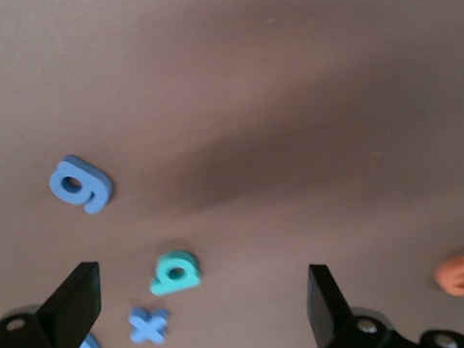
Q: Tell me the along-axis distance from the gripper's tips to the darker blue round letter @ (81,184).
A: 4.9 centimeters
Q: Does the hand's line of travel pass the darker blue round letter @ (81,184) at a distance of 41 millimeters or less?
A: no
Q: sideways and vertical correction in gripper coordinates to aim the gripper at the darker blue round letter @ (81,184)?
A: 7.3 centimeters to the left, 2.8 centimeters up
